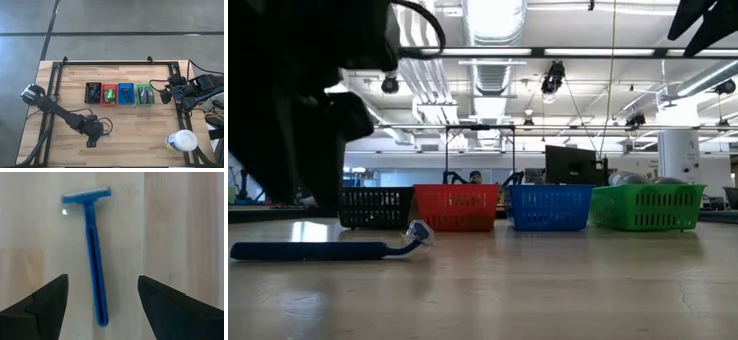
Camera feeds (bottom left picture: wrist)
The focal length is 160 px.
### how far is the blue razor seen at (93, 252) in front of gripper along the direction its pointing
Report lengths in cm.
3.4 centimetres

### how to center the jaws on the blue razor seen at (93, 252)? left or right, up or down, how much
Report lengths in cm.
left 0.7 centimetres, then up 0.9 centimetres

